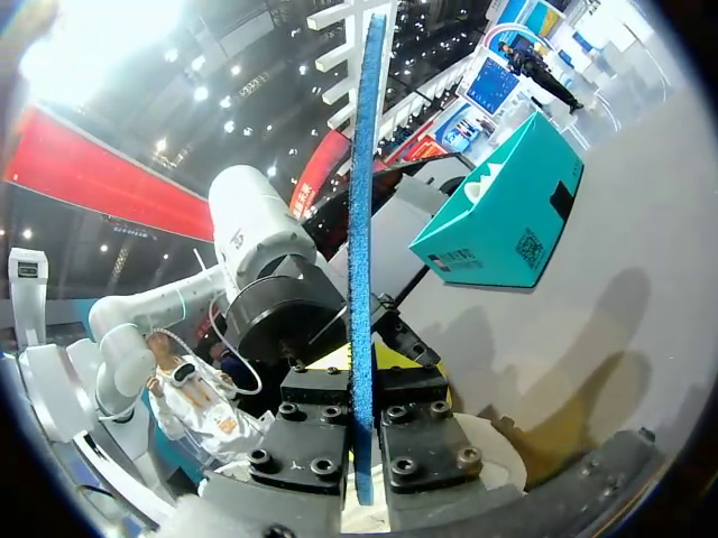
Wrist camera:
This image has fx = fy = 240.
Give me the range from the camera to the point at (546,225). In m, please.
around 0.27 metres
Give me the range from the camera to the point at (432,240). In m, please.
around 0.44 metres
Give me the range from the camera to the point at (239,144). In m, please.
around 4.75 metres
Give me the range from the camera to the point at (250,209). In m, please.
around 0.23 metres
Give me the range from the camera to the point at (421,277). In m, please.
around 2.65 metres
